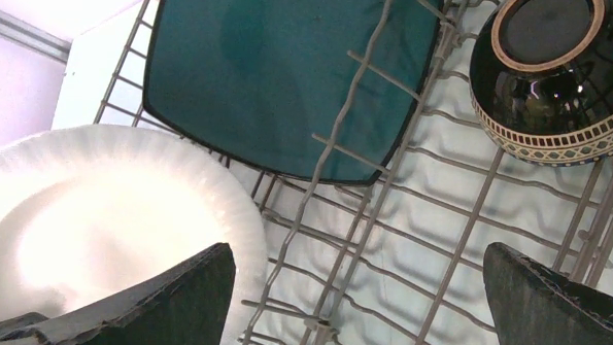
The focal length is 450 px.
**Sideways, where's the dark brown bowl near (567, 52) compared to the fingertips? I need it in inches.**
3.9 to the right

**Would moving the gripper 12 inches in its pointing direction leave it still before the dark teal square plate near (278, 56)?**
nope

**Check: the dark teal square plate near (278, 56) lies to the left of the end effector?**
yep

